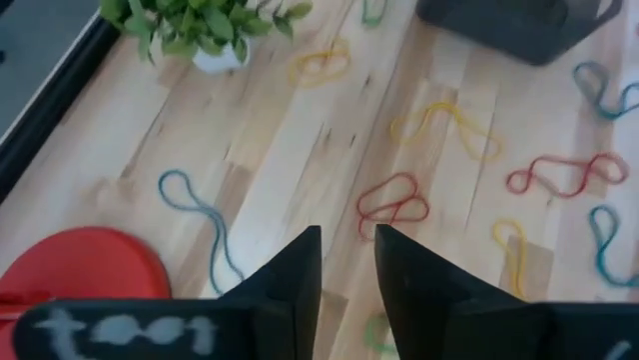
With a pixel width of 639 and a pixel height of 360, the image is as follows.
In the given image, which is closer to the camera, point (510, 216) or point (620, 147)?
point (510, 216)

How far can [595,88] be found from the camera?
0.38 m

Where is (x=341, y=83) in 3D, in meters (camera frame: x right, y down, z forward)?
(0.024, -0.116, 0.375)

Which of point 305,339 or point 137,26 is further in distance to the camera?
point 137,26

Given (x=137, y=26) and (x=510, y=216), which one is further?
(x=510, y=216)

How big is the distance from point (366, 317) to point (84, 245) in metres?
0.27

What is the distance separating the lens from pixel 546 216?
1.092 feet

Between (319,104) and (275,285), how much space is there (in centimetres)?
32.0

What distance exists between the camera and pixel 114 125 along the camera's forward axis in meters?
0.35

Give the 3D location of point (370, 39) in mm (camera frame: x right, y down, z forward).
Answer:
(61, -176, 395)

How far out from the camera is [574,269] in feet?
1.04

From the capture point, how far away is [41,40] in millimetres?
1395

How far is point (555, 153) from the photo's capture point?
1.162 ft

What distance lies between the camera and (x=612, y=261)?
0.32 m

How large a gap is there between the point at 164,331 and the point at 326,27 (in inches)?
16.54

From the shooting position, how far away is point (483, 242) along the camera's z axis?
0.32 metres

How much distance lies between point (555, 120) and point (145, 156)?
0.46 meters

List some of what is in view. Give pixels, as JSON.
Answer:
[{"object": "red band", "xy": [391, 201]}]
